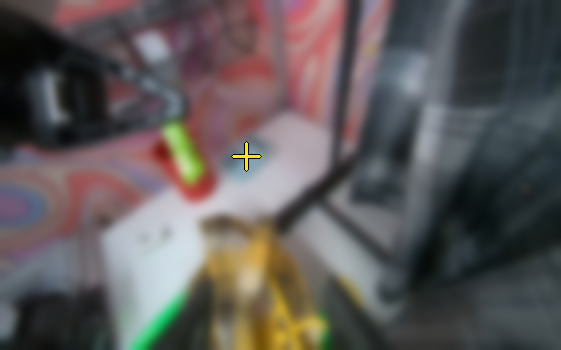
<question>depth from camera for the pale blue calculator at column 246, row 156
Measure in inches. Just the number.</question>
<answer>24.1</answer>
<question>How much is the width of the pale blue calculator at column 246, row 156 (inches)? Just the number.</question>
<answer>5.9</answer>
